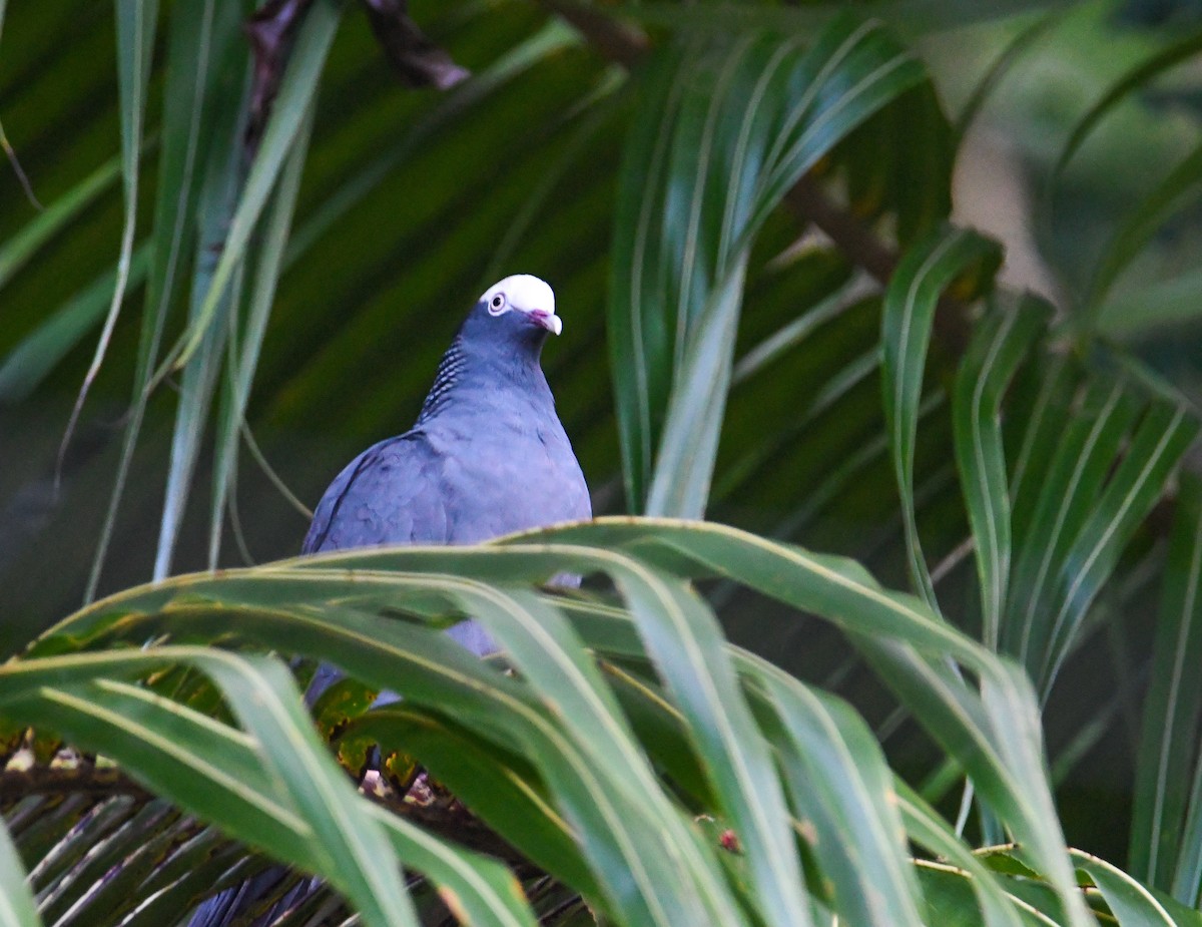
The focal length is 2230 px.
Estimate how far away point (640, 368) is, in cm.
104.8
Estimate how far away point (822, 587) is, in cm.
70.5
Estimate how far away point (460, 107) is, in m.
1.206
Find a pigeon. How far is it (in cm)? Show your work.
Position in the image: (467, 447)
Opposite edges: (402, 541), (553, 293)
Apparent size = √((553 − 402)² + (541 − 293)²) = 290 px
Physical size ≈ 15.5 cm
Distance = focal length × physical size / apparent size = 2230 × 15.5 / 290 = 119.2 cm
